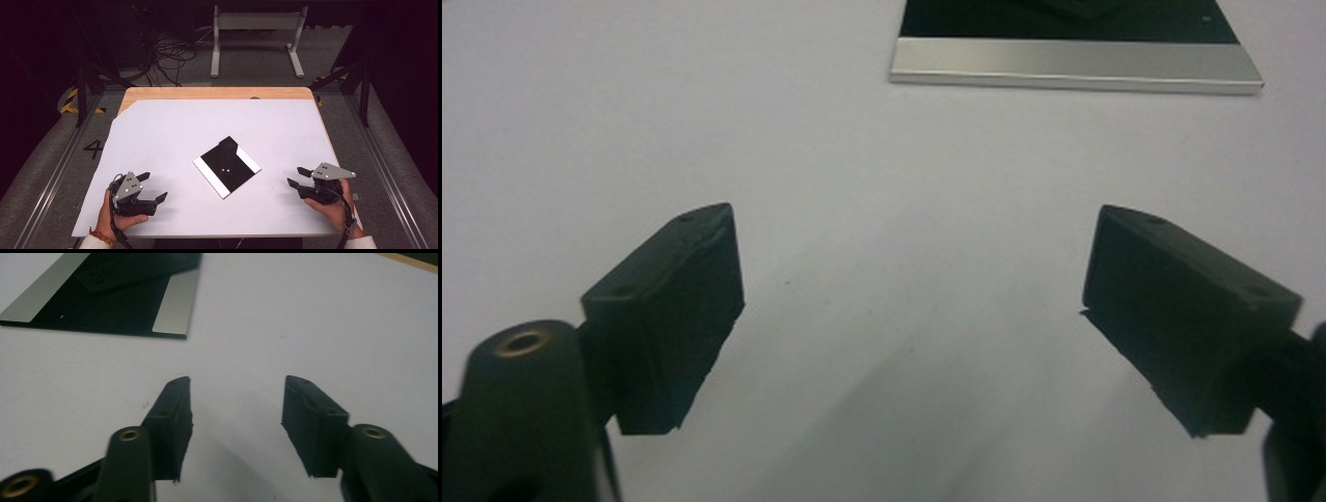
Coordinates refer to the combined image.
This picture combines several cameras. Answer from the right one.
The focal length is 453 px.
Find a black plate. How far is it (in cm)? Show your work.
Position in the image: (1074, 43)
Opposite edges: (895, 46), (1242, 46)
Size in the image = 1242 - 895 = 347 px
Actual size ≈ 18.5 cm
Depth = focal length · actual size / size in the image = 453 · 18.5 / 347 = 24.2 cm
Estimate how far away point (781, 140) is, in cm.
20.1
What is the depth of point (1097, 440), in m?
0.121
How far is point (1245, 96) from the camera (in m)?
0.214
